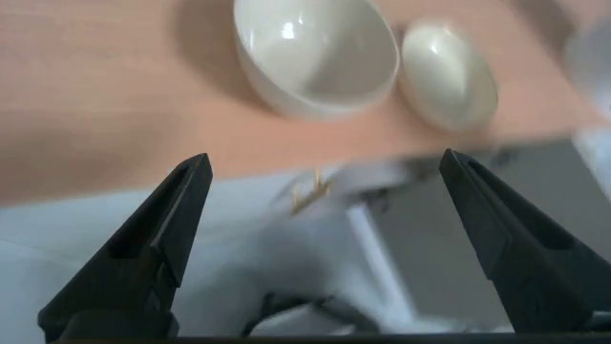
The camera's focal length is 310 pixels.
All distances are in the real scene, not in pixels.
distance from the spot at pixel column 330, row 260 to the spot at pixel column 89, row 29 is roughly 98.2 centimetres
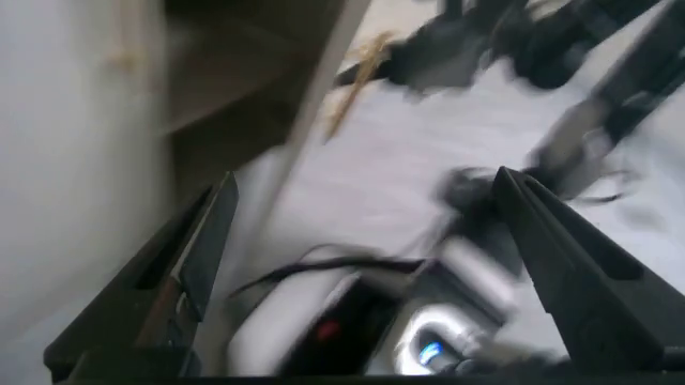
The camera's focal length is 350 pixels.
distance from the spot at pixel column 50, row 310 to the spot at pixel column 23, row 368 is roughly 16.2 centimetres
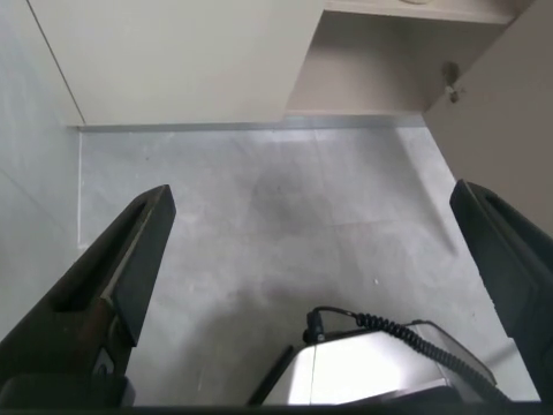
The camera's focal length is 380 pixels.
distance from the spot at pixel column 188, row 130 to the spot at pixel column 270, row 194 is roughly 24.7 centimetres
